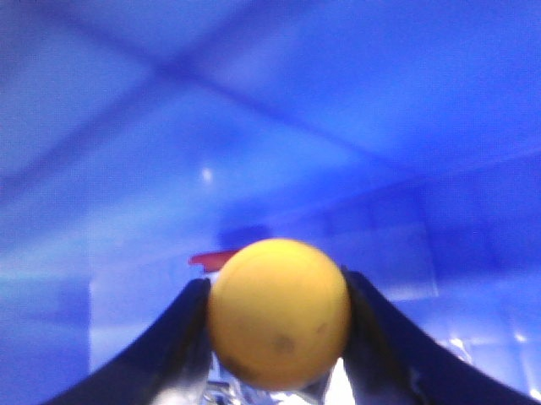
Which is closest to the camera between pixel (516, 300) and pixel (144, 358)? Of pixel (516, 300) and pixel (144, 358), the shallower in depth is pixel (144, 358).
what depth is pixel (375, 262) at Pixel (375, 262) is at a depth of 18.7 cm.
is pixel (528, 87) further away than 22 cm from cam nope
Which is farther away in this picture, pixel (294, 222) or pixel (155, 148)? Of pixel (294, 222) and pixel (155, 148), the one with the larger depth is pixel (294, 222).
Check whether the distance from the camera to pixel (14, 249) exceeds 9 cm. yep
Length of the straight line joining pixel (155, 148) and pixel (294, 222)? The 3D distance between pixel (155, 148) and pixel (294, 222) comes to 11.0 cm.
